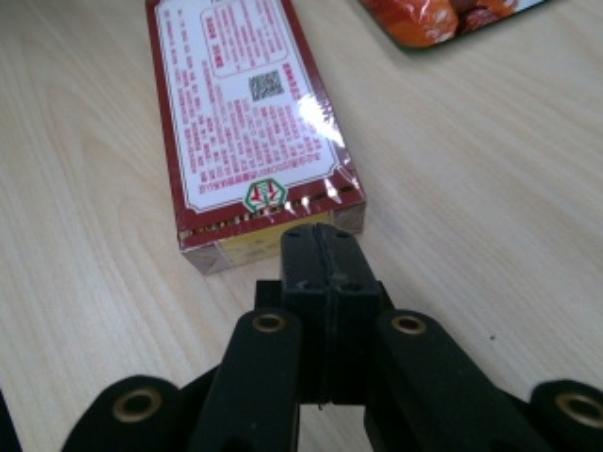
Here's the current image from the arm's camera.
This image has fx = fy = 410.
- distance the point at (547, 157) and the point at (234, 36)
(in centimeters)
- 12.2 centimeters
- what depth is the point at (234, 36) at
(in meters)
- 0.155 meters
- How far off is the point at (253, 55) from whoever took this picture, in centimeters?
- 15.1 centimeters
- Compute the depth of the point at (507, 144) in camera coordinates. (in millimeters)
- 153 millimeters
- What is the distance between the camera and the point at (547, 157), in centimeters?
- 15.0 centimeters
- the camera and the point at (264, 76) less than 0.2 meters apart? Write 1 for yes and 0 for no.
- 1
